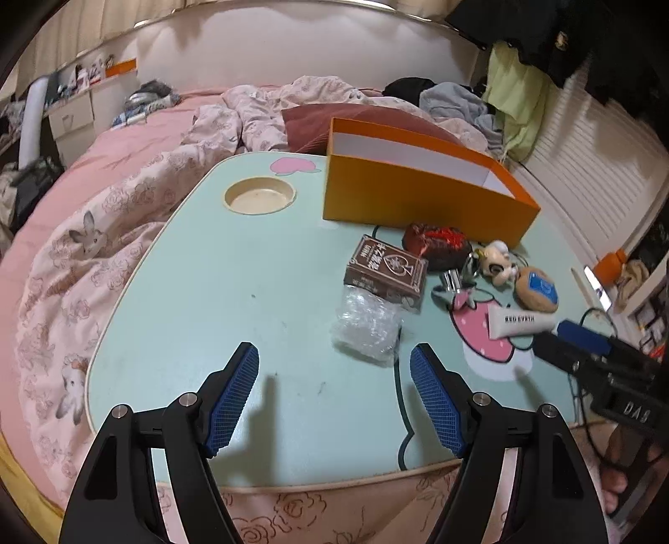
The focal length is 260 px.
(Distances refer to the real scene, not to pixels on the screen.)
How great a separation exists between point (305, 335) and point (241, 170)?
0.774 ft

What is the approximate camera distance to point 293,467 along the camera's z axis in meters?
0.106

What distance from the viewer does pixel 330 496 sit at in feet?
0.327

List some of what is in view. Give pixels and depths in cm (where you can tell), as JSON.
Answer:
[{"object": "brown card box", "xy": [387, 268], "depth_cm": 17.7}, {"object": "open orange box", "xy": [422, 197], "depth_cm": 21.1}, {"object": "mint lap table", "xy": [234, 301], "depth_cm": 16.7}, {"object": "white tube", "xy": [523, 324], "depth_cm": 16.7}, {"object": "dark red-marked pouch", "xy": [439, 243], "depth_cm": 19.6}, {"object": "crumpled clear plastic wrap", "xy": [366, 327]}]

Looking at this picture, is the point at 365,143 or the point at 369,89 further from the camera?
the point at 369,89

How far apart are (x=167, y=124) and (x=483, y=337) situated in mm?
1174

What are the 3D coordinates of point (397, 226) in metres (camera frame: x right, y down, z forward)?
(0.062, -0.052, 0.240)

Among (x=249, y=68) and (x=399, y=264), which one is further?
(x=249, y=68)

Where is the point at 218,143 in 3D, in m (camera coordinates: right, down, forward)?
(-0.242, -0.290, 0.454)

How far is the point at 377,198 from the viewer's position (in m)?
0.215

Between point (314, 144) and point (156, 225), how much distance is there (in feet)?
0.842

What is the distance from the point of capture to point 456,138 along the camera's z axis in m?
0.369

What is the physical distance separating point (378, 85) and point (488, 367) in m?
1.377

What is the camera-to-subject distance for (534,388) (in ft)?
0.476

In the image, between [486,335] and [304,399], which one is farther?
[486,335]

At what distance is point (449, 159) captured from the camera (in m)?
0.297

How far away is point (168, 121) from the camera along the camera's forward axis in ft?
2.477

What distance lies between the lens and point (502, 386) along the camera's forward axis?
0.147 m
